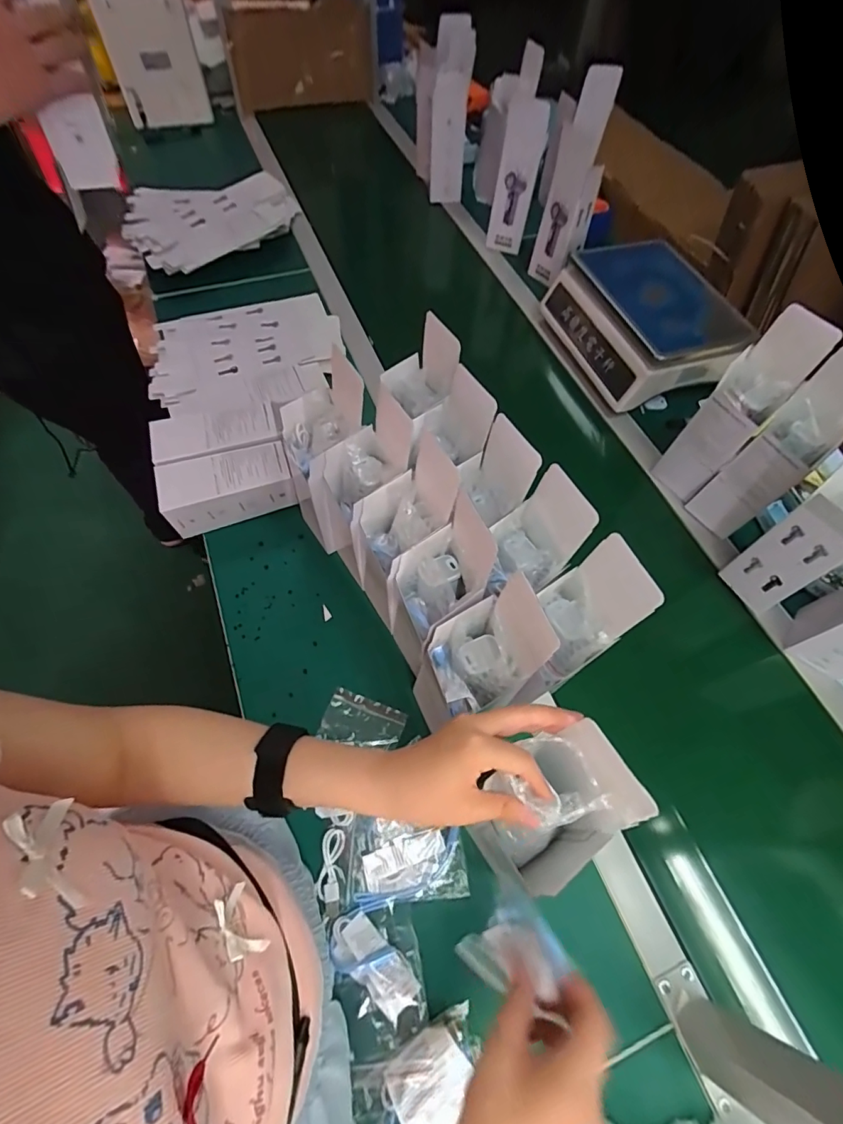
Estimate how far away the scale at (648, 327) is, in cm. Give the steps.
Edge pixels: (578, 252), (710, 384)
Physical span ~ 31.7 cm
Span in the image = sqrt((710 - 578)**2 + (384 - 252)**2) = 187 px
Focal length ~ 480 px
Depth = focal length * physical span / span in the image = 480 * 31.7 / 187 = 81.4 cm
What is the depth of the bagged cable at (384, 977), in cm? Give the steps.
Edge pixels: (359, 910), (381, 1062)
Physical span ~ 13.8 cm
Span in the image = sqrt((381 - 359)**2 + (1062 - 910)**2) = 154 px
Depth = focal length * physical span / span in the image = 480 * 13.8 / 154 = 43.0 cm
